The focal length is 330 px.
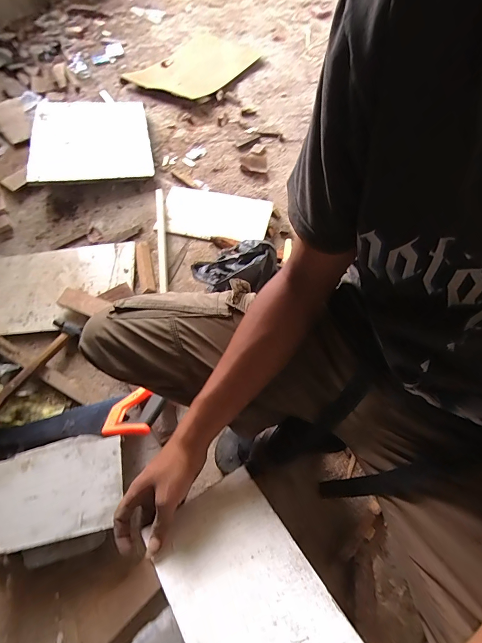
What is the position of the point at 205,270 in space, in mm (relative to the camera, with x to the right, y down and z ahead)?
(-87, -127, 812)

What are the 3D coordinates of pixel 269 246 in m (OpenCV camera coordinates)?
(0.067, -0.178, 0.787)

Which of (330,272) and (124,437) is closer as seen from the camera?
(330,272)

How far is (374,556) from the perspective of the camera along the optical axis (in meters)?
0.606

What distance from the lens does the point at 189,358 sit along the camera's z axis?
1.564 feet

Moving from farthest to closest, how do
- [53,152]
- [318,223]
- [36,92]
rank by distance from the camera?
[36,92], [53,152], [318,223]

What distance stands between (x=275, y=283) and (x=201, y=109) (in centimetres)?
126.4

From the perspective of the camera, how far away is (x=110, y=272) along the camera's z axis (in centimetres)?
90.9

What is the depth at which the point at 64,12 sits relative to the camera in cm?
161.6

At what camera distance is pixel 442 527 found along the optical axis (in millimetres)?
368

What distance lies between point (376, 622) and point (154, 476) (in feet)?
1.677

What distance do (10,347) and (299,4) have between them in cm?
228.7

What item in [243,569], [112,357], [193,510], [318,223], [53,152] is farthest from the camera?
[53,152]

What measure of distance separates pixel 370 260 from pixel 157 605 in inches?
26.89

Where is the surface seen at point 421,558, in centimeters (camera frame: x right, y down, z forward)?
(20.1, 26.3, 36.6)

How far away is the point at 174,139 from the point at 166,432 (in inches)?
42.67

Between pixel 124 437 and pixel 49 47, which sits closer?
pixel 124 437

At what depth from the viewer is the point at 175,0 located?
181.7cm

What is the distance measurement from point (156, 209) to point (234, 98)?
0.738 meters

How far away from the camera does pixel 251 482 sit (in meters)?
0.445

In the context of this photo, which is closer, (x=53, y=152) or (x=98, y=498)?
(x=98, y=498)

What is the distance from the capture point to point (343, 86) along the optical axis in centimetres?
21.8

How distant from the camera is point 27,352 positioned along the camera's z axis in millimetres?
797
